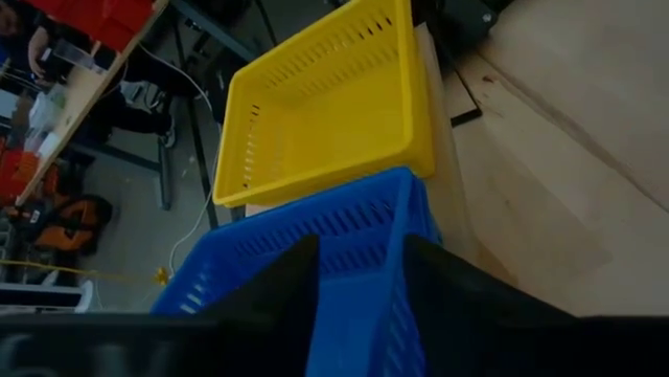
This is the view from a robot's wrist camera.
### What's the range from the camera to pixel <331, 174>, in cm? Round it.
The camera is 19 cm from pixel <331, 174>.

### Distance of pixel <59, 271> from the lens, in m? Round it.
3.13 m from the camera.

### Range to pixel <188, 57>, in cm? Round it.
Roughly 291 cm.

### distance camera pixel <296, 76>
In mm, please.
278 mm, roughly.

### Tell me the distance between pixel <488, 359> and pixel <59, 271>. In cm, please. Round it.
My estimate is 410 cm.

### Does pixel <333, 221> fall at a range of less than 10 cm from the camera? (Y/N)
N.

